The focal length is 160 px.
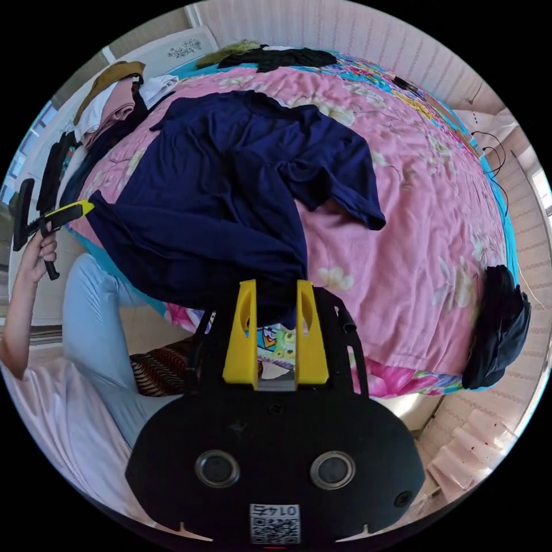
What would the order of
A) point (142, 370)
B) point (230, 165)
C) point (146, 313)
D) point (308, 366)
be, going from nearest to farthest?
point (308, 366), point (230, 165), point (142, 370), point (146, 313)

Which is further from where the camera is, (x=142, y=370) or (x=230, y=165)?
(x=142, y=370)

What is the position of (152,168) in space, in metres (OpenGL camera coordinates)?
(-0.231, 0.212, -0.208)

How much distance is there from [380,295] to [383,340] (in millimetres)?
60

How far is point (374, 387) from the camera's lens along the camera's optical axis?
174 mm

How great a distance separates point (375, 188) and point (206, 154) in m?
0.265

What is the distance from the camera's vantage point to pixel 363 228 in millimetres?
178

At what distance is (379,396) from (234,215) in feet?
1.087

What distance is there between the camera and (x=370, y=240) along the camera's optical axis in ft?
0.586

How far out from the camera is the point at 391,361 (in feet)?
0.546

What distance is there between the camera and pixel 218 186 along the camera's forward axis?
0.193 m

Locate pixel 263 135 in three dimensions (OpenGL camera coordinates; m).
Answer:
(-0.018, 0.236, -0.200)

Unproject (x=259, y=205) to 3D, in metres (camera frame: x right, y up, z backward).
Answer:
(-0.017, 0.085, -0.170)

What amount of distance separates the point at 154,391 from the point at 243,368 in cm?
36.9

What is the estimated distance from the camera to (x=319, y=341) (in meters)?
0.073

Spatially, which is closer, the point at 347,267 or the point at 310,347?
the point at 310,347

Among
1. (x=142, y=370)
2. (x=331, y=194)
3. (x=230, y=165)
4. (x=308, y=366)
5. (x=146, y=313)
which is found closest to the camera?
(x=308, y=366)

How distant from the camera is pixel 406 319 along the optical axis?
0.158 meters

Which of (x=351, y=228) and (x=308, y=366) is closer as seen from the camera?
(x=308, y=366)

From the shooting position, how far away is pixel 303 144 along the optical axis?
193 mm

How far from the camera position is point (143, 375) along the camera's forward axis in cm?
26.0

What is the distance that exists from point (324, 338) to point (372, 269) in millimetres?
145

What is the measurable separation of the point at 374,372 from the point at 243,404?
21.6cm
